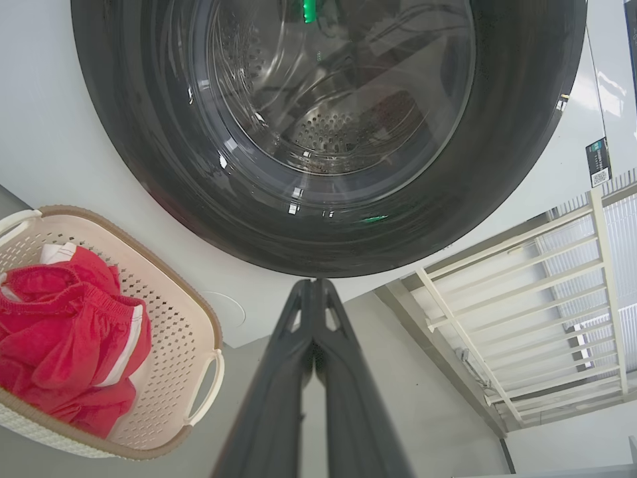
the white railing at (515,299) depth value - 179 centimetres
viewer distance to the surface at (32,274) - 36 centimetres
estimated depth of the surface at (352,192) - 46 centimetres
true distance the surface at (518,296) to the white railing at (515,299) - 4 centimetres
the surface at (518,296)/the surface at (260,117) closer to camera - The surface at (260,117)
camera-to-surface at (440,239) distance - 43 centimetres
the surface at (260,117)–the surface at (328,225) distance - 17 centimetres
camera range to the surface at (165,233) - 49 centimetres
